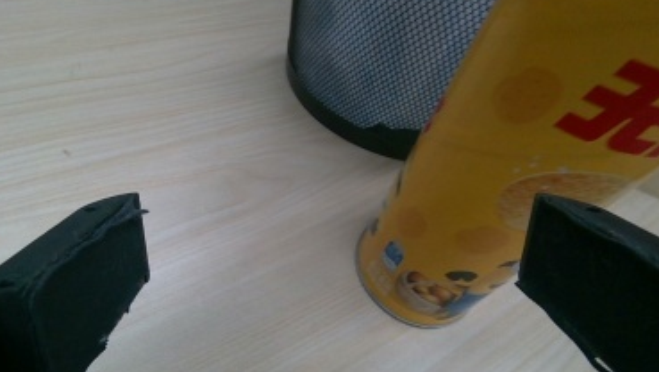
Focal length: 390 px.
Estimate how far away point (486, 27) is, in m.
0.118
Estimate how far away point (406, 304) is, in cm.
18.7
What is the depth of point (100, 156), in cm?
22.9
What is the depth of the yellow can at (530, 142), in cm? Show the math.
Physical size ≈ 5.7 cm
Edge pixels: (447, 94), (617, 192)
Size in the image = √((617 - 447)² + (192 - 94)²) = 196 px
Depth = focal length × physical size / size in the image = 390 × 5.7 / 196 = 11.3 cm
